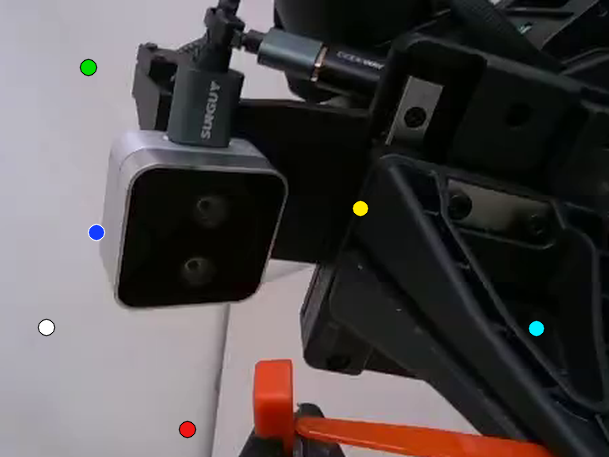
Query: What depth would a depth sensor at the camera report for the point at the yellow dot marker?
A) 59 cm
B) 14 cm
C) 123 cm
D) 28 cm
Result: B
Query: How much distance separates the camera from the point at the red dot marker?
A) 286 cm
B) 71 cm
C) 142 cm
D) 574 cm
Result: B
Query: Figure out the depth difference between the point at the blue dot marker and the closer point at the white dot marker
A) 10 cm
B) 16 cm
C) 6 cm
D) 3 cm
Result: B
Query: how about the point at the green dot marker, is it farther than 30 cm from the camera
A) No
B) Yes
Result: B
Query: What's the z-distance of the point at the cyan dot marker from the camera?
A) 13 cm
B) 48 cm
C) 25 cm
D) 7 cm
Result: A
